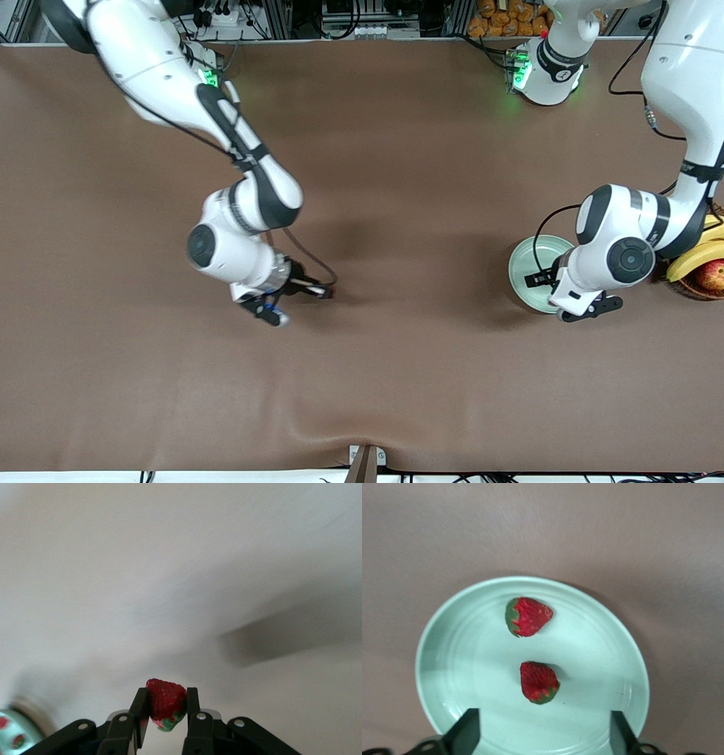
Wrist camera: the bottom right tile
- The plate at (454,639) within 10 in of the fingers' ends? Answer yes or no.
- Yes
